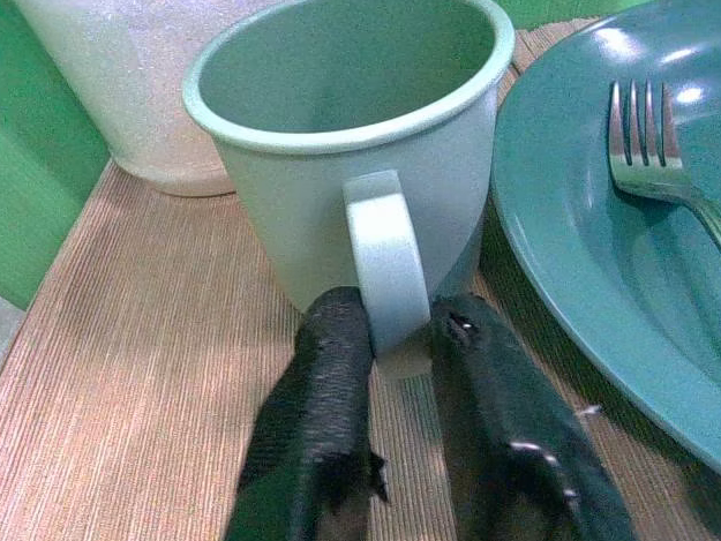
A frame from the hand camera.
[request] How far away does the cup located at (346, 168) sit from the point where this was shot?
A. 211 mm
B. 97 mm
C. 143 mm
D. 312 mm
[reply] B
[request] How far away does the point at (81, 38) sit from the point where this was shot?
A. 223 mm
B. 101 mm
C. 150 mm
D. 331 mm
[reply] C
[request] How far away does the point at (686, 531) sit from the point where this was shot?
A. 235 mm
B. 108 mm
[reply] B
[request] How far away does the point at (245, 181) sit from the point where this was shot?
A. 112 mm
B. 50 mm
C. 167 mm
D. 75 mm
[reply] A
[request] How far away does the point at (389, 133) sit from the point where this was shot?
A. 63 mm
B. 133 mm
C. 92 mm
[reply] C
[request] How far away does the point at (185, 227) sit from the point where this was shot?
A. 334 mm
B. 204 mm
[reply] B
